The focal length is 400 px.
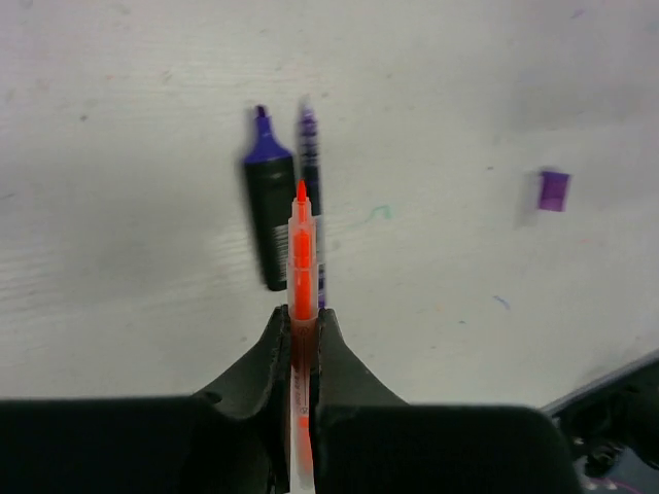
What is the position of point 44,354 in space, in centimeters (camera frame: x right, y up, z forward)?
(-14.2, -5.1, 19.3)

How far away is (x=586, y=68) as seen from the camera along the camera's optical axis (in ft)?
1.041

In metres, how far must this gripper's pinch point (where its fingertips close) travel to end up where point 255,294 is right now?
0.096

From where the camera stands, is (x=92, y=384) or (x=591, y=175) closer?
(x=92, y=384)

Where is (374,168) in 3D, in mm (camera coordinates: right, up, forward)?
(24, 51, 251)

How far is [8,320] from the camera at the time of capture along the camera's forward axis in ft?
0.601

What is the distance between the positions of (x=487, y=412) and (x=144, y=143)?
0.200 m

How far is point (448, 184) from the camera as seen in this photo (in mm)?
281

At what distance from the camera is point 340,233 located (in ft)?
0.825

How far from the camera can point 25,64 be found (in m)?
0.165

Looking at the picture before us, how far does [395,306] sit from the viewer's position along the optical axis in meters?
0.287

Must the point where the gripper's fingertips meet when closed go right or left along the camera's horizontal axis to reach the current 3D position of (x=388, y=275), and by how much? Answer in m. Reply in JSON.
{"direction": "right", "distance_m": 0.044}

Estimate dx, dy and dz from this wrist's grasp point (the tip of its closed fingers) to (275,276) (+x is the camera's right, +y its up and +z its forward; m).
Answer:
(-0.026, 0.010, 0.080)

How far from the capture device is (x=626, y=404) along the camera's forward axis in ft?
1.433

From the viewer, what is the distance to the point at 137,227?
0.198m

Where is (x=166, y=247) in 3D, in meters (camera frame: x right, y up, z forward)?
(-0.088, 0.001, 0.207)

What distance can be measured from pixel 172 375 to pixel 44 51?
0.547 feet

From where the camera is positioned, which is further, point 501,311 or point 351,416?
point 501,311

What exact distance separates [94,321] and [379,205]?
0.570 feet

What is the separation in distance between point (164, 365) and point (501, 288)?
262 millimetres

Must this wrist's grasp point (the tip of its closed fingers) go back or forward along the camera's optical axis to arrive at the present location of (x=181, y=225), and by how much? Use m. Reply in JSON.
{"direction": "forward", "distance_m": 0.059}

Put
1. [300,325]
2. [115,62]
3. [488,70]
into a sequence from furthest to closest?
[488,70]
[115,62]
[300,325]

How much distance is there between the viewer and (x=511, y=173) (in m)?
0.307

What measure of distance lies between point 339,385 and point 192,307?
16.1cm

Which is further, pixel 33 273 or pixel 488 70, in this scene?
pixel 488 70

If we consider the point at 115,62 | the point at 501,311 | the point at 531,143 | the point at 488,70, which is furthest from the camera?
the point at 501,311

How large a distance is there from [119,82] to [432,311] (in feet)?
0.802
